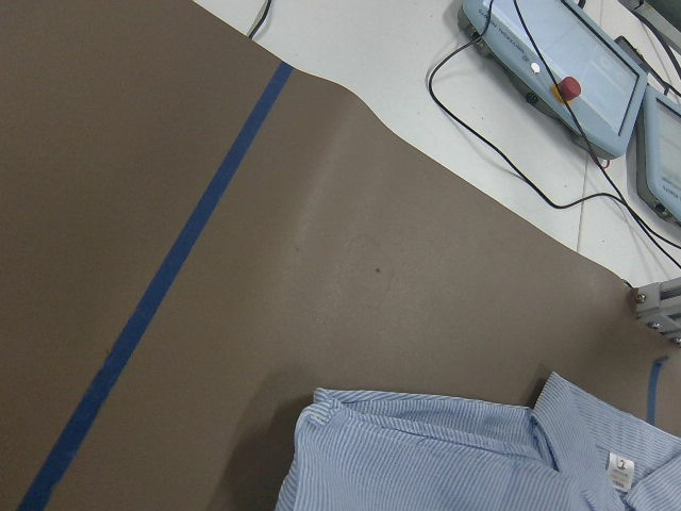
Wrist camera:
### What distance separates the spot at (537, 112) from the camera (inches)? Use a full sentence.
In this image, the depth of the spot at (537, 112) is roughly 26.3 in.

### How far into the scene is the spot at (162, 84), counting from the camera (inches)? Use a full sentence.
The spot at (162, 84) is at a depth of 12.3 in.

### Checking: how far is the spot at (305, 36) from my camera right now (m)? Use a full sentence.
The spot at (305, 36) is at a depth of 0.526 m.

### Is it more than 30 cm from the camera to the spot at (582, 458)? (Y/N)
Y

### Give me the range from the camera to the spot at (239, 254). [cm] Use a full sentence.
From the lens, the spot at (239, 254) is about 29.8 cm away.

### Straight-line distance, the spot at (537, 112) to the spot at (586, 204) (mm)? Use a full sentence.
Going straight from the spot at (537, 112) to the spot at (586, 204) covers 140 mm.

